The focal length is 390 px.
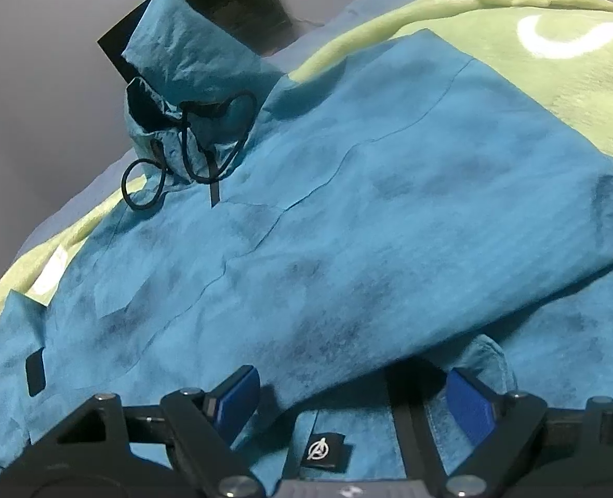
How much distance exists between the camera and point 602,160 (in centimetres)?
14.3

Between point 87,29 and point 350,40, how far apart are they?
7.191 ft

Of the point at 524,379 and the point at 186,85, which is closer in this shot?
the point at 524,379

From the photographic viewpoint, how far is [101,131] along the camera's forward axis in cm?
221.0

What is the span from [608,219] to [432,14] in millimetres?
431

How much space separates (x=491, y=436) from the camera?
0.217 feet

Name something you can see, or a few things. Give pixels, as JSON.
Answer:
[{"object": "jacket", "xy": [368, 225]}, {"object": "small black label", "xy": [323, 451]}]

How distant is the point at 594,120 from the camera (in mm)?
199

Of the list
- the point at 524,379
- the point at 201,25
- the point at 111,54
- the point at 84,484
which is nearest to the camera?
the point at 84,484

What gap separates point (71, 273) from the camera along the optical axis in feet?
1.55

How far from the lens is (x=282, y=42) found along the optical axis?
72.25 inches

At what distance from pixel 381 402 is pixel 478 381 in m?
0.06

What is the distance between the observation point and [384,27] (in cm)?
45.9

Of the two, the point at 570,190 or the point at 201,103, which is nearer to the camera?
the point at 570,190

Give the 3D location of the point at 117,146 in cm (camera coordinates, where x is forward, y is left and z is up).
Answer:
(228.4, 126.5, 69.8)

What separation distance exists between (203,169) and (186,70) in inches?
5.30

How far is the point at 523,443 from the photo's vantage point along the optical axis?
0.06 metres

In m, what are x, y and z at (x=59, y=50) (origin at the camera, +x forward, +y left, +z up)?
(1.822, 1.578, 1.269)
